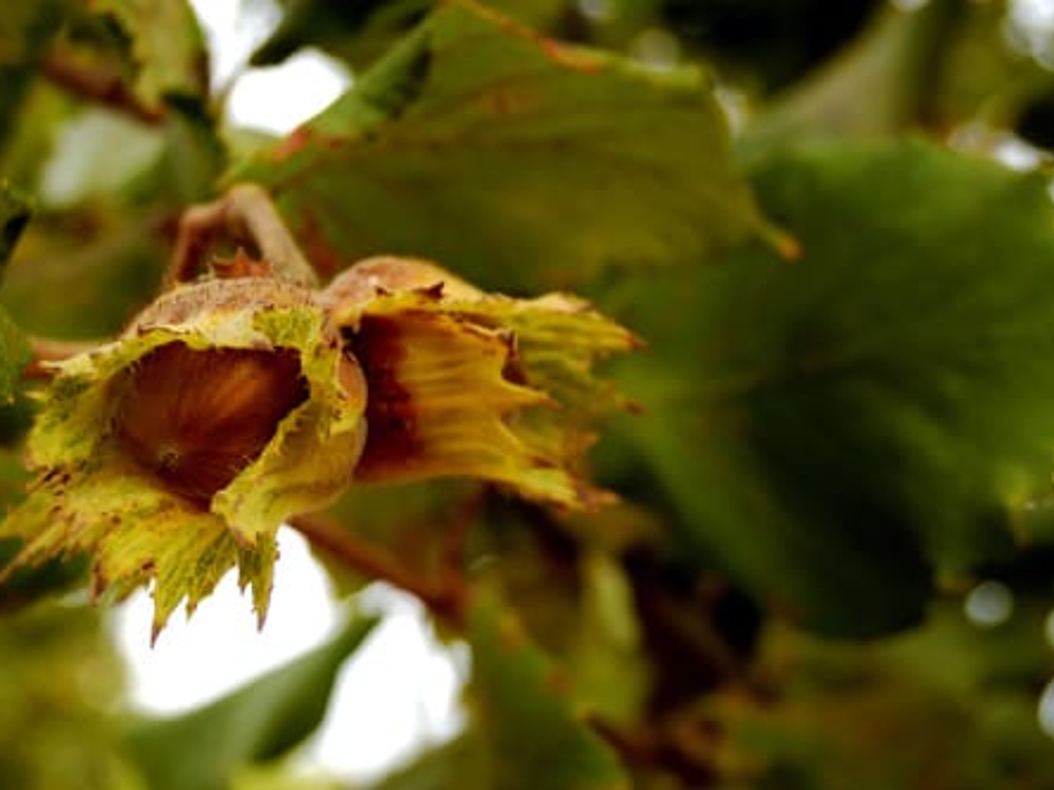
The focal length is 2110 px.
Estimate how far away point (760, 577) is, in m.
0.252
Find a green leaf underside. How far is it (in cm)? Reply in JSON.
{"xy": [870, 378], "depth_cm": 23.5}
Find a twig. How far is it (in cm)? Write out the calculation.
Location: (381, 565)
Opposite edges: (295, 518), (464, 613)
Size in the image = √((464 − 295)² + (613 − 518)²) = 194 px
Real size ≈ 2.1 cm
Depth = focal length × real size / size in the image = 2110 × 2.1 / 194 = 22.8 cm
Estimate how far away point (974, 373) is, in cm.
22.5
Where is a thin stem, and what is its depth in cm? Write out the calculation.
Location: (238, 226)
Opposite edges: (176, 233), (295, 240)
Size in the image = √((295 − 176)² + (240 − 233)²) = 119 px
Real size ≈ 1.0 cm
Depth = focal length × real size / size in the image = 2110 × 1.0 / 119 = 17.7 cm
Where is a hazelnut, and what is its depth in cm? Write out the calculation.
Location: (205, 413)
Opposite edges: (122, 447), (300, 371)
Size in the image = √((300 − 122)² + (447 − 371)²) = 194 px
Real size ≈ 1.5 cm
Depth = focal length × real size / size in the image = 2110 × 1.5 / 194 = 16.3 cm
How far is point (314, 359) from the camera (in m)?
0.159
